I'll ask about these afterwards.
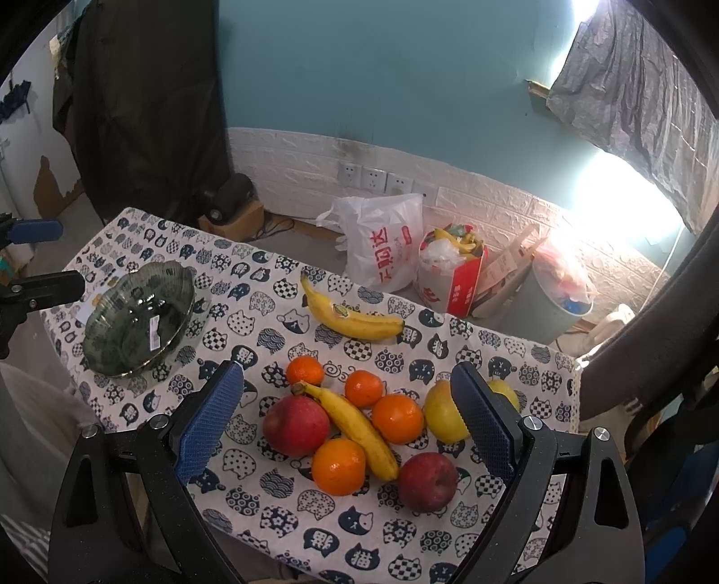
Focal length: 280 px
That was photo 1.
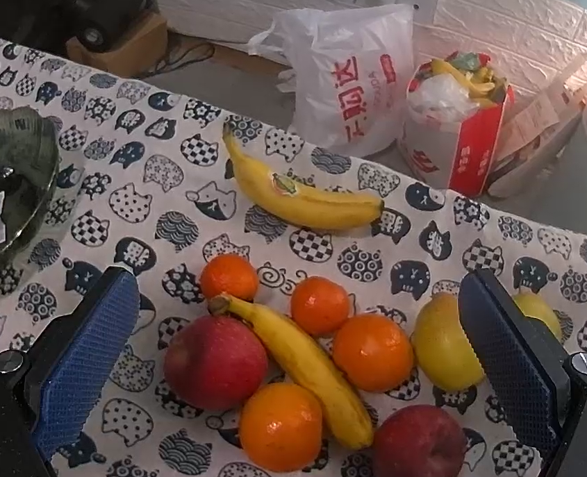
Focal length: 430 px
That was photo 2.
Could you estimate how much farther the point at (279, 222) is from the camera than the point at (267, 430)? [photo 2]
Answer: about 142 millimetres
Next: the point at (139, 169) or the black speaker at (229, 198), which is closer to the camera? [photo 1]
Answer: the point at (139, 169)
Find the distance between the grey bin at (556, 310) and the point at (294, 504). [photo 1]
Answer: about 729 millimetres
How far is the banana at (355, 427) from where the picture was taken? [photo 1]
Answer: about 295 millimetres
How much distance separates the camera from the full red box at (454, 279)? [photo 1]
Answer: about 695 millimetres
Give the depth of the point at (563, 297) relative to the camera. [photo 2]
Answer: about 362 millimetres
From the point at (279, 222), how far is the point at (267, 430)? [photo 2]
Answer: about 203 millimetres
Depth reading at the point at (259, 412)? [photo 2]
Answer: about 275 millimetres
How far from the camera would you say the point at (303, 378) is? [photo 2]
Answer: about 317 millimetres
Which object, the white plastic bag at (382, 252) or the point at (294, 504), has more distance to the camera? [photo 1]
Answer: the white plastic bag at (382, 252)
